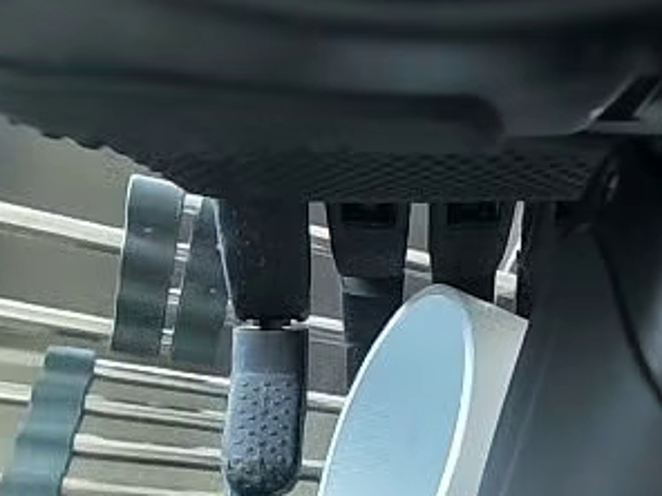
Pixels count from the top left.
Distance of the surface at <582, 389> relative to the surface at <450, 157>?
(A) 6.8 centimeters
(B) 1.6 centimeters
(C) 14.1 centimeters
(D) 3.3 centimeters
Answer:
D
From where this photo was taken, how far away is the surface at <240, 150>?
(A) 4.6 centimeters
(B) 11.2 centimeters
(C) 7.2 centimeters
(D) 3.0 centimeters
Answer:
C
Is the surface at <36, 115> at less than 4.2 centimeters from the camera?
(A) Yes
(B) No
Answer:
B
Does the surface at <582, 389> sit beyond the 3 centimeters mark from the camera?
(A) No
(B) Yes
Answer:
B
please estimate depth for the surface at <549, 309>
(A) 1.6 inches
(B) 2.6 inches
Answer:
B
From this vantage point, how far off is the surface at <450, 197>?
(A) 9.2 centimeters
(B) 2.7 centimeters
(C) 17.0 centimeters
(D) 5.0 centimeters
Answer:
A
